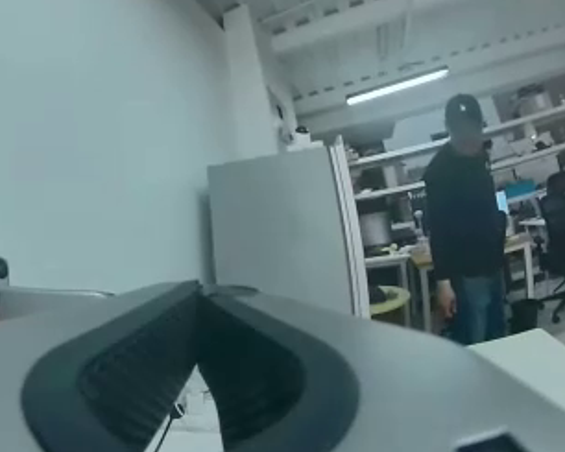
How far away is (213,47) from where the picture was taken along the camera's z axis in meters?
1.56

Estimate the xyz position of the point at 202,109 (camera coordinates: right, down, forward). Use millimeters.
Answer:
(-411, -615, 1352)

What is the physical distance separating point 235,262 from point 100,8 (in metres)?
1.15

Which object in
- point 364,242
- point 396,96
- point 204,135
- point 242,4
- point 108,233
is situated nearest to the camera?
point 108,233

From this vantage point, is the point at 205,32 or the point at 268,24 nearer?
the point at 205,32

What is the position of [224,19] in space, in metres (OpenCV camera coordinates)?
(-0.374, -1.609, 1.768)

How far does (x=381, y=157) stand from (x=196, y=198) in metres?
2.86

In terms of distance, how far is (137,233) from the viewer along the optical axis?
0.88 metres

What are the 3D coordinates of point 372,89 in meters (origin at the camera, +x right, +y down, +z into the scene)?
(1.080, -1.459, 2.961)

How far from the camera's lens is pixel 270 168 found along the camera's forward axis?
1084mm

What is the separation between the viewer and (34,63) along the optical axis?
47.5 cm

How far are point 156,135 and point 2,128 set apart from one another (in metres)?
0.61

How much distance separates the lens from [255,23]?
184.8 centimetres

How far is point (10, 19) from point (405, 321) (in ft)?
11.57

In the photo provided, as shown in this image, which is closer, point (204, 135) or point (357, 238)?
point (357, 238)

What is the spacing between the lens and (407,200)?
3.17m

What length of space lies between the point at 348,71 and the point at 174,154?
9.662 ft

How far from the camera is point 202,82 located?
4.520ft

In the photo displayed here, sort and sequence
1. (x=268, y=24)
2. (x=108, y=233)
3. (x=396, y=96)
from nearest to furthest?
(x=108, y=233)
(x=268, y=24)
(x=396, y=96)

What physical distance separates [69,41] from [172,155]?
0.62m

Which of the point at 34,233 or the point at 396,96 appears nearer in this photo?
the point at 34,233

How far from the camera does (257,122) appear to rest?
1.72 m

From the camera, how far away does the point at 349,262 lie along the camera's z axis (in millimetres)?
1061
